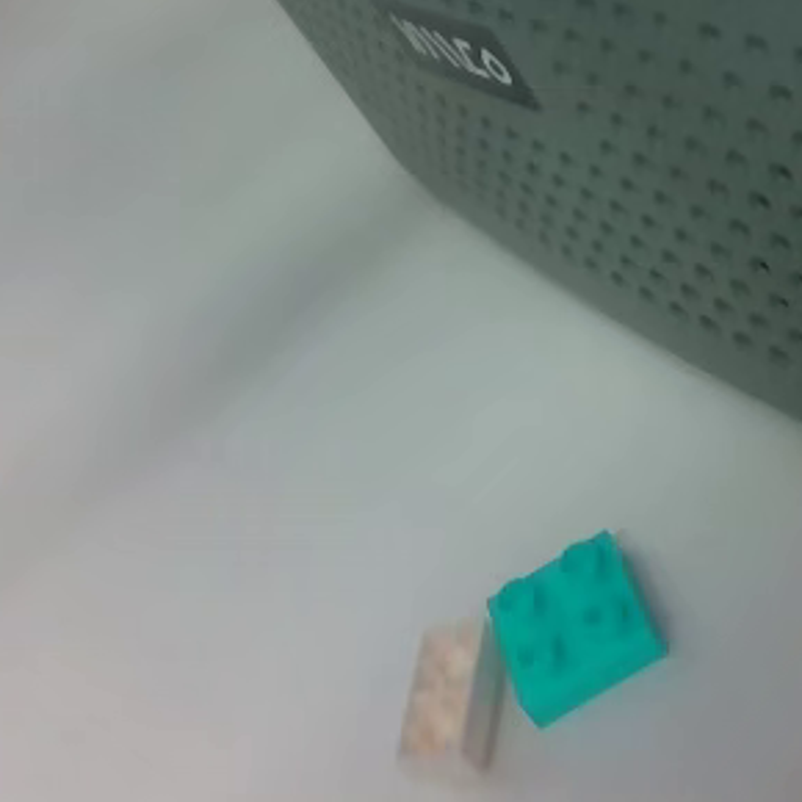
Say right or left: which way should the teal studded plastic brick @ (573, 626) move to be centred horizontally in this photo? Left
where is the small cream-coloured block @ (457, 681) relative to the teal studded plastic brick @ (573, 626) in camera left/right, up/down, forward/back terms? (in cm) 2.5 centimetres left, then 1.3 centimetres down, then 0.7 centimetres forward
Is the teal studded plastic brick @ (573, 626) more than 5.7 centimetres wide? Nope
